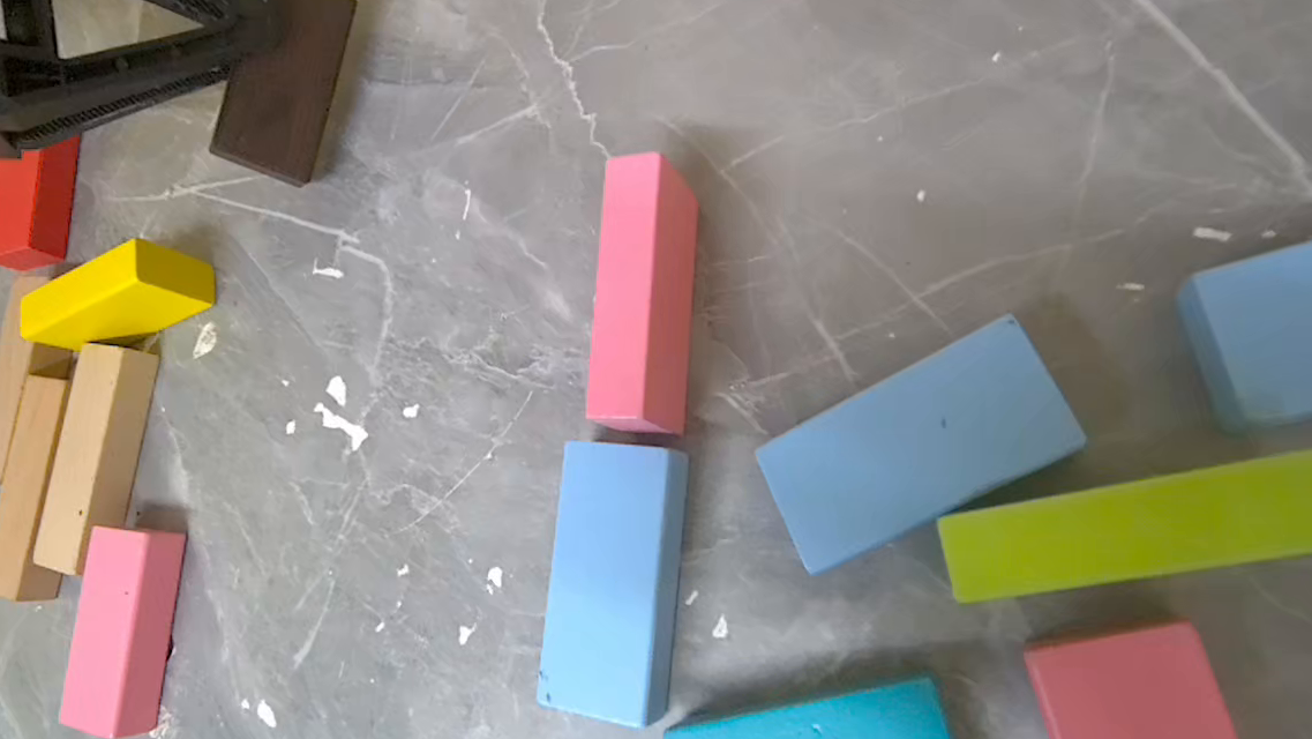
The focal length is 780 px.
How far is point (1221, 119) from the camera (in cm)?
16.5
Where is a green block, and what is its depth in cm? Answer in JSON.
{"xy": [1145, 525], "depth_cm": 13.4}
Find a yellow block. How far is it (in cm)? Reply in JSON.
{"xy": [114, 291], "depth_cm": 26.0}
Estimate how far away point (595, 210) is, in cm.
22.3
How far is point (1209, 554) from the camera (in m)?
0.13
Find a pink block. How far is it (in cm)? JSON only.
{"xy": [125, 629], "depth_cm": 24.9}
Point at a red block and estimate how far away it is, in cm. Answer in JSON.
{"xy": [31, 202], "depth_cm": 31.3}
